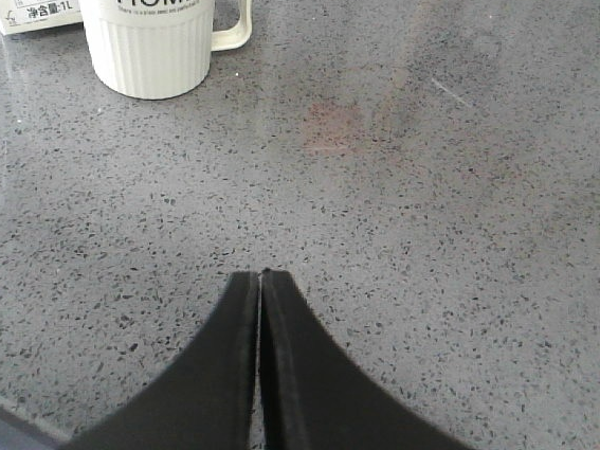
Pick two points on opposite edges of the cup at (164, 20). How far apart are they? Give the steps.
Real span ≈ 11.2 cm
Endpoints: (83, 20), (251, 20)
Span in pixels = 251 − 83 = 168 px
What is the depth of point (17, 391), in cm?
21.2
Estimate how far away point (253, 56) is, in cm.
37.0
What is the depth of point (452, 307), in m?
0.256
